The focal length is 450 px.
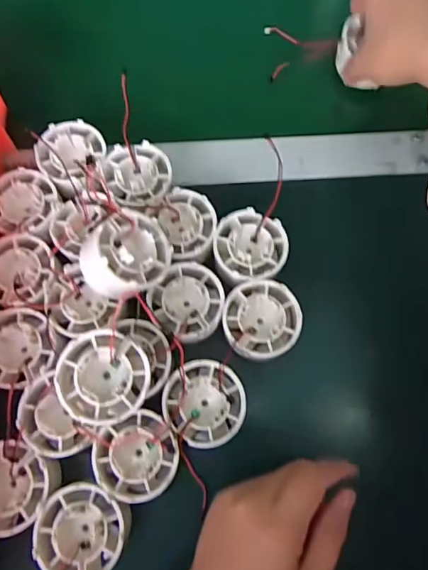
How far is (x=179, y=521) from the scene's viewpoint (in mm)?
349

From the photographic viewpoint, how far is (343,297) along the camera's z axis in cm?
42.3

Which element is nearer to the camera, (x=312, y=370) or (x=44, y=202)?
(x=44, y=202)

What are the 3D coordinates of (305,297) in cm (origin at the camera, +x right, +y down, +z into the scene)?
(8.6, 1.1, 42.7)

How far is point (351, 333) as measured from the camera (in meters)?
0.421

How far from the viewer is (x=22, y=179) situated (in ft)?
1.085

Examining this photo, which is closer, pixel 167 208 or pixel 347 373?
pixel 167 208

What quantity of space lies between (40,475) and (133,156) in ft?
0.750

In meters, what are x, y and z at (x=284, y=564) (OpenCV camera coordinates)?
(0.037, 0.146, 0.241)

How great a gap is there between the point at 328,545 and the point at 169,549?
0.463ft

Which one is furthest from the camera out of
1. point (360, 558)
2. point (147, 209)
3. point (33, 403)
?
point (360, 558)

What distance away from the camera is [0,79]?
0.524 metres

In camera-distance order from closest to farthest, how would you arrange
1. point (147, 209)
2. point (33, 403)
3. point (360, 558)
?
point (33, 403) < point (147, 209) < point (360, 558)

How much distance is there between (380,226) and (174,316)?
0.212 m

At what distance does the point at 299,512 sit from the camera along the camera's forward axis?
9.69 inches

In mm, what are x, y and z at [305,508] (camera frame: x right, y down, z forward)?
(49, 120, 249)

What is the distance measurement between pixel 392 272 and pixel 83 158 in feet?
0.928

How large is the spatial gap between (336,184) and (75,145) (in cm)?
22.4

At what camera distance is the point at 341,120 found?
423 millimetres

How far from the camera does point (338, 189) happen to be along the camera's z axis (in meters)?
0.402

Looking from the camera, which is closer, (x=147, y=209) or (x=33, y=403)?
(x=33, y=403)

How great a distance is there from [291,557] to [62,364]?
0.160 meters

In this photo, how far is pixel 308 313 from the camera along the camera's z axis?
428mm
